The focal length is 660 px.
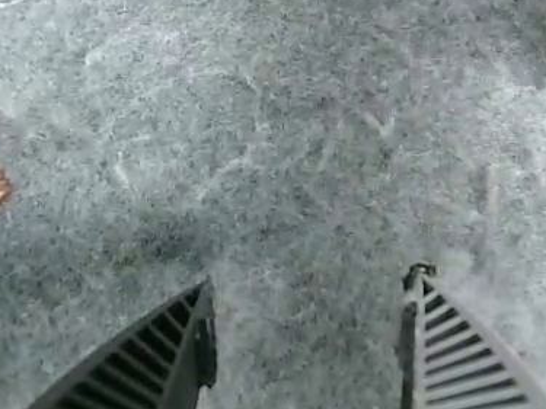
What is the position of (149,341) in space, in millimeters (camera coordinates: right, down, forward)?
(-21, 24, 113)

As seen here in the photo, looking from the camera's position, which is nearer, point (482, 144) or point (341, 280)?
point (341, 280)

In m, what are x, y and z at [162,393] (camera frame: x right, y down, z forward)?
(-0.017, 0.029, 0.100)

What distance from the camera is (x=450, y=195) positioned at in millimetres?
194

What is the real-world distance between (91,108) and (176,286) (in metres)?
0.053

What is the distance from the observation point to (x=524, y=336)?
188mm

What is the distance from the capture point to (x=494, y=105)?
0.679 feet

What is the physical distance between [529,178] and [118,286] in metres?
0.126

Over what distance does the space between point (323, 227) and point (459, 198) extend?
4.4cm

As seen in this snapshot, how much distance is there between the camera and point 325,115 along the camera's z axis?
7.52 inches

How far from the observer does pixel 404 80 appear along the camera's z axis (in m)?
0.201

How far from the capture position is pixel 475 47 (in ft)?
0.693

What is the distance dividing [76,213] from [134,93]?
3.7 centimetres

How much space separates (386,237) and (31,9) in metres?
0.116

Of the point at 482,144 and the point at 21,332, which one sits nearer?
the point at 21,332

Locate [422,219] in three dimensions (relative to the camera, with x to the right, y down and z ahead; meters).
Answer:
(0.043, 0.004, 0.190)

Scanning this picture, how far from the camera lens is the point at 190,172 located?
17.6cm

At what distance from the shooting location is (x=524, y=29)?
0.218 m

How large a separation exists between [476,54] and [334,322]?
9.9cm

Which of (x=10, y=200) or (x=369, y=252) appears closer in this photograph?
(x=10, y=200)

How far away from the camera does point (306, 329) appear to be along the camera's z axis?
17.3cm

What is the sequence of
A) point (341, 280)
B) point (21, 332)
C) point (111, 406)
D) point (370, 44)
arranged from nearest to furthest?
point (111, 406) → point (21, 332) → point (341, 280) → point (370, 44)

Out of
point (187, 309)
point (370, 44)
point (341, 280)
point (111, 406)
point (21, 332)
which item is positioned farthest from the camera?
point (370, 44)
